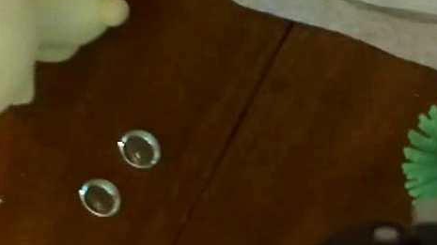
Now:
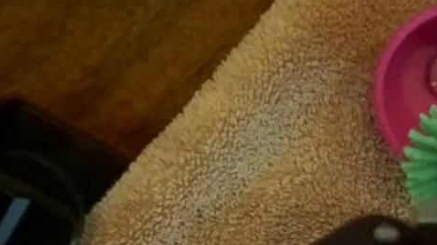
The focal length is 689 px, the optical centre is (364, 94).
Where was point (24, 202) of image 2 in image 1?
out of view
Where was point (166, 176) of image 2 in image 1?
out of view
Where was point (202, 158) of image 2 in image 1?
out of view
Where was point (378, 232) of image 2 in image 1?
on the gripper
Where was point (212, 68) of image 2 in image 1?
out of view
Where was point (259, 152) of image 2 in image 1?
out of view
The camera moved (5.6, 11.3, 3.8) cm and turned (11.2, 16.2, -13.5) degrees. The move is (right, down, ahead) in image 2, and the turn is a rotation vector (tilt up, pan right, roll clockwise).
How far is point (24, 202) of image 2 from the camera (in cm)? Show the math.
Match in image 1: out of view, so can't triangulate
Depth: about 19.9 cm
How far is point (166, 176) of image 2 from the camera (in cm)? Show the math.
Match in image 1: out of view, so can't triangulate
Depth: about 25.9 cm
